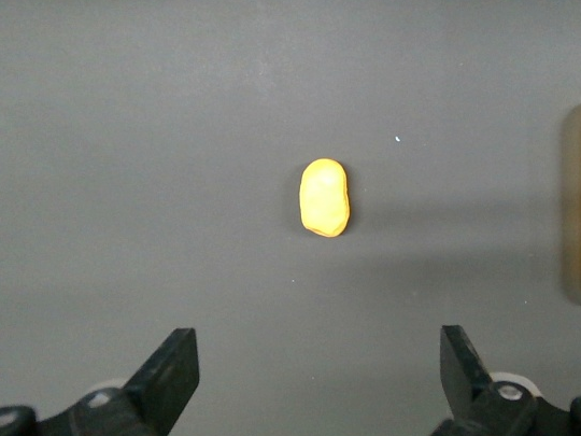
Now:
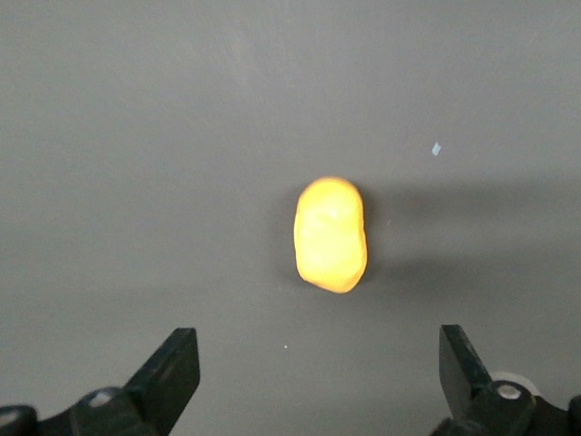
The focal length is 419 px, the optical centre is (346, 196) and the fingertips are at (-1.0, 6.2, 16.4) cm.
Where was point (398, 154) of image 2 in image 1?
[371, 142]
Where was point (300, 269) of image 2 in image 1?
[303, 220]
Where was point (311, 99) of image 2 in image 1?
[311, 105]
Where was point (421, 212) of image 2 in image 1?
[387, 183]
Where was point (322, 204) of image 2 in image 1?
[318, 175]
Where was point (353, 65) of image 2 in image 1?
[341, 81]
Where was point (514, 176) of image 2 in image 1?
[453, 158]
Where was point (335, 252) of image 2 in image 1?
[327, 207]
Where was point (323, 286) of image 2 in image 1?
[319, 232]
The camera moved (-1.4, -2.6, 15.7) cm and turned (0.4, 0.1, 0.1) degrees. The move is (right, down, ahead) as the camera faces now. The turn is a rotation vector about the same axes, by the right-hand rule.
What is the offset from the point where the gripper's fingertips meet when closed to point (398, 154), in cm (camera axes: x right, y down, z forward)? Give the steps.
Match in image 1: (371, 142)
Lens distortion: small
Without the rotation = (371, 142) rotated by (-0.4, -0.1, -0.1) degrees = (370, 145)
Disparity in x = 370 - 398 = -28 px
Pixels from centre = 370 - 346 = 24 px
Depth = (focal length * move right - pixels from centre * move ahead) / disparity = (419 * (-1.4) - 24 * 15.7) / (-28) = (-586.6 - 376.8) / (-28) = -963.4 / (-28) = 34.4 cm
Right of the camera = (x - centre x) * depth / focal length = (398 - 346) * 34.4 / 419 = 4.3 cm
Down from the camera = (y - centre y) * depth / focal length = (154 - 196) * 34.4 / 419 = -3.4 cm
Offset = (right, down, depth) - fingertips = (4.3, -3.4, 34.4) - (-1.0, 6.2, 16.4) = (5.3, -9.6, 18.0) cm
Would the fingertips close on that exact spot? no
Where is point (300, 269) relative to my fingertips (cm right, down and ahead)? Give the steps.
Match in image 1: (303, 220)
Lens distortion: small
Without the rotation = (303, 220) rotated by (-0.4, -0.1, -0.1) degrees = (302, 223)
Disparity in y = 223 - 269 = -46 px
Pixels from centre = 223 - 196 = 27 px
Depth = (focal length * move down - pixels from centre * move ahead) / disparity = (419 * (-2.6) - 27 * 15.7) / (-46) = (-1089.4 - 423.9) / (-46) = -1513.3 / (-46) = 32.9 cm
Right of the camera = (x - centre x) * depth / focal length = (300 - 346) * 32.9 / 419 = -3.6 cm
Down from the camera = (y - centre y) * depth / focal length = (269 - 196) * 32.9 / 419 = 5.7 cm
Offset = (right, down, depth) - fingertips = (-3.6, 5.7, 32.9) - (-1.0, 6.2, 16.4) = (-2.6, -0.5, 16.5) cm
Would the fingertips close on that exact spot? no
